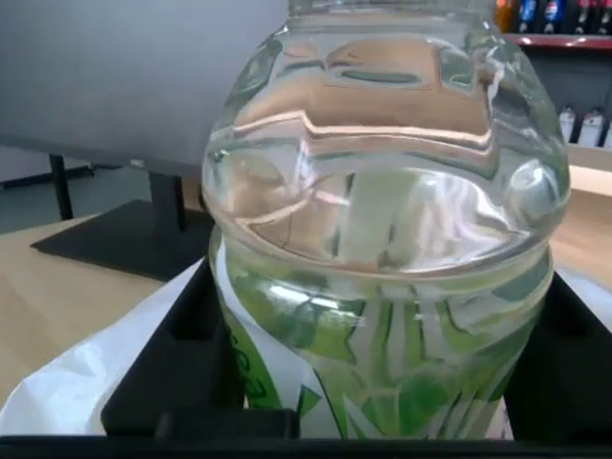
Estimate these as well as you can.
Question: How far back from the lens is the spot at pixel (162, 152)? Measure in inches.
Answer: 20.5 inches

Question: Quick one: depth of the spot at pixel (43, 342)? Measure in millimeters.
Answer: 384 millimeters

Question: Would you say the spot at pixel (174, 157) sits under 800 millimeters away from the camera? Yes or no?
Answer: yes

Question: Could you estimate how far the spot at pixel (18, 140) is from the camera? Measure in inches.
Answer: 24.0 inches

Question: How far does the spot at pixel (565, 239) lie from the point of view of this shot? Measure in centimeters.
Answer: 41.2 centimeters

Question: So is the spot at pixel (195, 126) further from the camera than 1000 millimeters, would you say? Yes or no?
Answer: no

